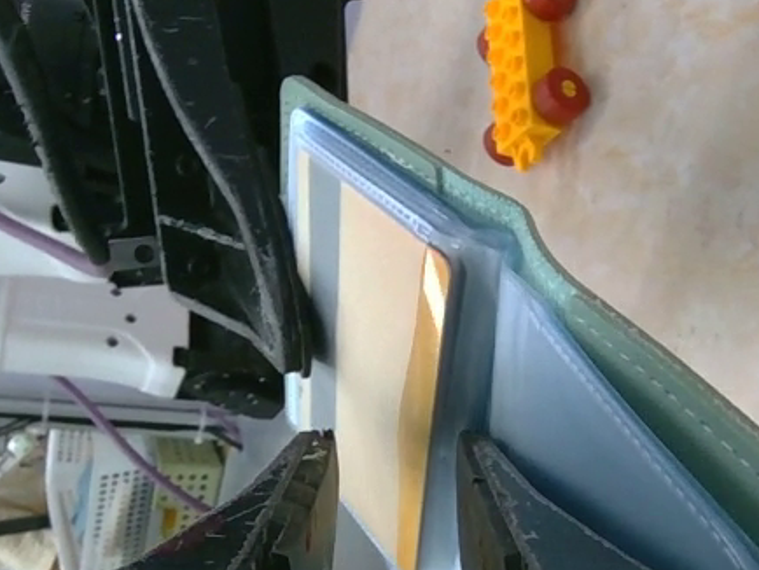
Suppose someone pokes the yellow toy near (543, 97) so it slides right in the picture; does it go toward the centre or away from the centre of the frame?

Away from the centre

In a top-bottom mirrored copy of this photo, which side shows the yellow toy near (543, 97), left or right?

Right

